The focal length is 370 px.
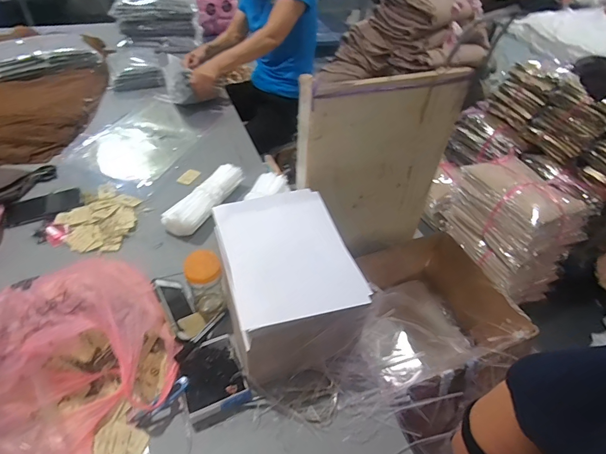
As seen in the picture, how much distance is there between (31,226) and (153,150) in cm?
38.8

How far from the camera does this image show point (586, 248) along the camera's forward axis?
1.474m

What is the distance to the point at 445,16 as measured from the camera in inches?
69.47

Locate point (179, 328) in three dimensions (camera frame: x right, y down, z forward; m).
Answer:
(-0.212, 0.174, 0.628)

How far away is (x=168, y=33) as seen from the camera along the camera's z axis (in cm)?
153.3

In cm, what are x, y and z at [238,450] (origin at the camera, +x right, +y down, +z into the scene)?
(-9.6, 33.5, 54.7)

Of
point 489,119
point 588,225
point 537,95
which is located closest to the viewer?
point 588,225

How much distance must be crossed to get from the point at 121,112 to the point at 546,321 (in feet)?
6.120

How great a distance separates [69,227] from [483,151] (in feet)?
5.546

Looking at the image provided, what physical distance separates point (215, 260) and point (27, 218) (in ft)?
1.766

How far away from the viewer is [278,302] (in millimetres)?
566

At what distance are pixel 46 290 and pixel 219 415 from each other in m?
0.339

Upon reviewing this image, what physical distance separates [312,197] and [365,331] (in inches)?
21.53

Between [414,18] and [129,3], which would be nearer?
[129,3]

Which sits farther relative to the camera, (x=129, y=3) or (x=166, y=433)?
(x=129, y=3)

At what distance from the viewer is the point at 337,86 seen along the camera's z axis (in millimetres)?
654

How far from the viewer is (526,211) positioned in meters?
1.329

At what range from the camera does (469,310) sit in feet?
3.334

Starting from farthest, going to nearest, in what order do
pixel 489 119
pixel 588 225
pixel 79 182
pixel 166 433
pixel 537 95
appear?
pixel 489 119, pixel 537 95, pixel 588 225, pixel 79 182, pixel 166 433

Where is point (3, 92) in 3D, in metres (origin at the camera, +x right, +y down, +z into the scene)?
(-0.952, -0.429, 1.166)

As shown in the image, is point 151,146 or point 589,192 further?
point 589,192

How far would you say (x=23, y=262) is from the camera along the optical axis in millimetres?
771

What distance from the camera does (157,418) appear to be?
573 millimetres
